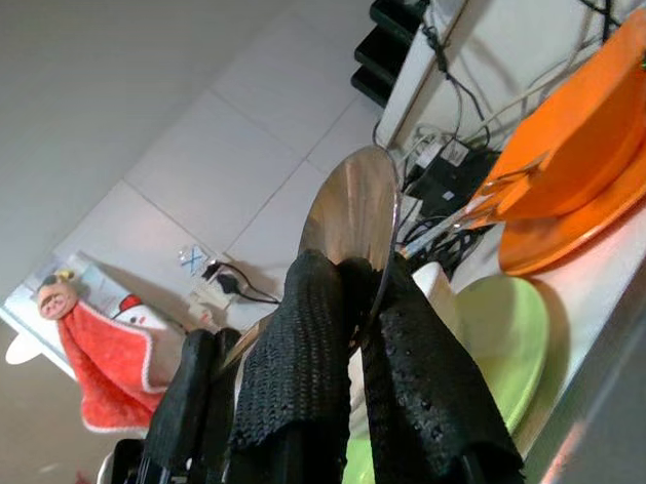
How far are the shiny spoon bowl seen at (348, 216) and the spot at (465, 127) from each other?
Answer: 66.5 centimetres
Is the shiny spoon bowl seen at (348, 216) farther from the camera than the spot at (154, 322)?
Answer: No
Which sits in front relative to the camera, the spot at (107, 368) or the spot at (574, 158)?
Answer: The spot at (574, 158)
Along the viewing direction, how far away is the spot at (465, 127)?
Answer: 71.3 centimetres
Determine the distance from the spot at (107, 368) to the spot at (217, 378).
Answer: 73.7 centimetres
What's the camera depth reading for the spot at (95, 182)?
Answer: 88.2 centimetres
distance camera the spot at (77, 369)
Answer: 79.9 centimetres
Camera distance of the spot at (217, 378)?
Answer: 17.9 centimetres
